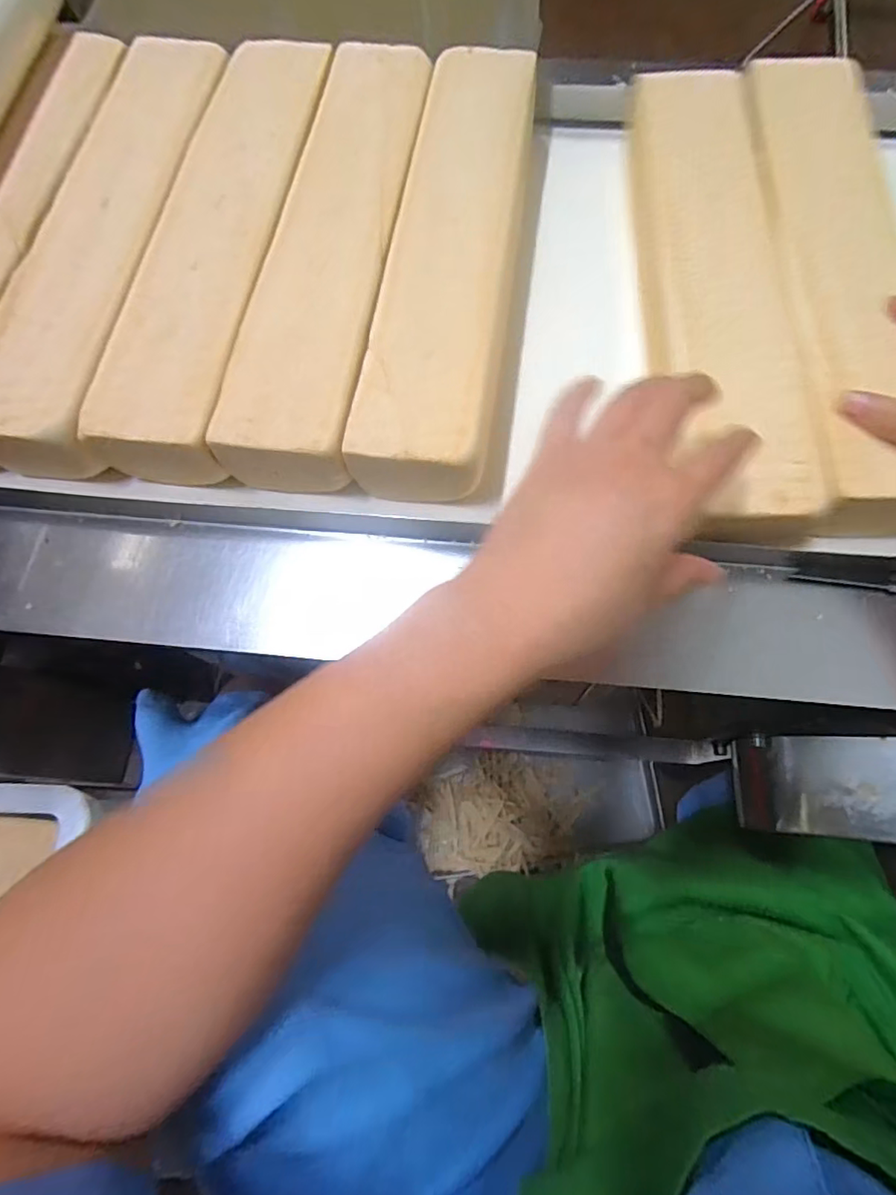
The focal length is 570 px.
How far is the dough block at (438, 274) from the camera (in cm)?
39.3
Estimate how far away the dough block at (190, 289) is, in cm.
39.9
